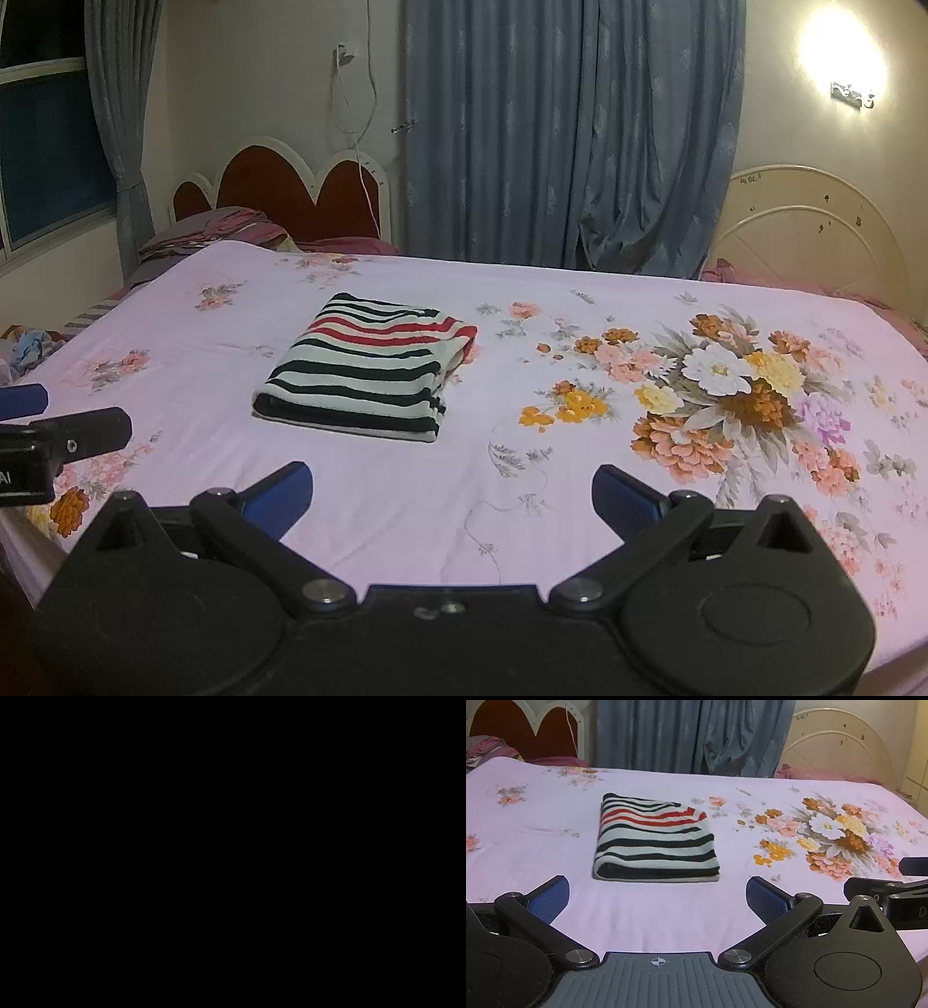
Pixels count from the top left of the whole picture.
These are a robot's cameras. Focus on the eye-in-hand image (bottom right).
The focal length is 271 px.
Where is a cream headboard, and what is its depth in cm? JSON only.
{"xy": [839, 748], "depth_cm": 196.9}
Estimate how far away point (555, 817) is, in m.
0.615
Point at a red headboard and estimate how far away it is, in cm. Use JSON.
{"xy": [515, 726], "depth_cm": 179.9}
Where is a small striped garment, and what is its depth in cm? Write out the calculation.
Location: (655, 841)
Opposite edges: (597, 835), (714, 851)
Size in pixels = √((714 - 597)² + (851 - 835)²) = 118 px
True size ≈ 22.7 cm
Distance from the camera = focal length × true size / size in pixels = 271 × 22.7 / 118 = 52.1 cm
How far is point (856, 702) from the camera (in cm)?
180.5
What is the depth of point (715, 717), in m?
1.823
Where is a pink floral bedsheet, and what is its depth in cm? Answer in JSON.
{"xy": [515, 853], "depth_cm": 47.5}
